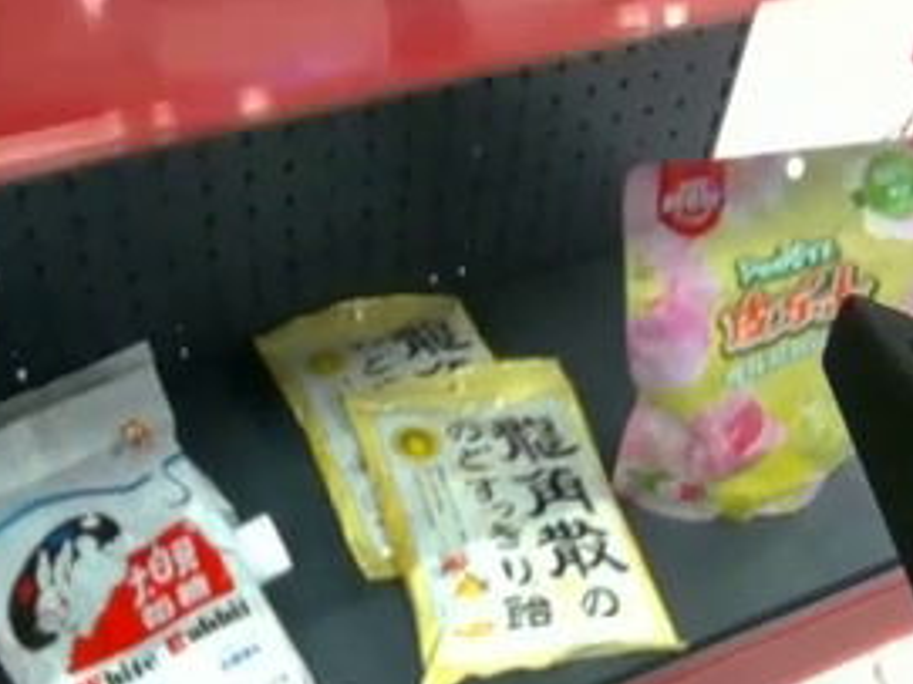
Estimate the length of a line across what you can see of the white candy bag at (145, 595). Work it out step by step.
True size ≈ 13.4 cm
Opposite edges: (3, 663), (259, 542)
Size in pixels = √((259 - 3)² + (663 - 542)²) = 283 px
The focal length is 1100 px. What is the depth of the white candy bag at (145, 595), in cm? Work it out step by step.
Depth = focal length × true size / size in pixels = 1100 × 13.4 / 283 = 52.1 cm
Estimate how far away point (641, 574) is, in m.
0.57
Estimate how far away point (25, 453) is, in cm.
56.0
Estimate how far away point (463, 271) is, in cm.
72.5
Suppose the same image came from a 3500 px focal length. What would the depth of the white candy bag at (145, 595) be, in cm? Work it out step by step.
Depth = focal length × true size / size in pixels = 3500 × 13.4 / 283 = 165.7 cm
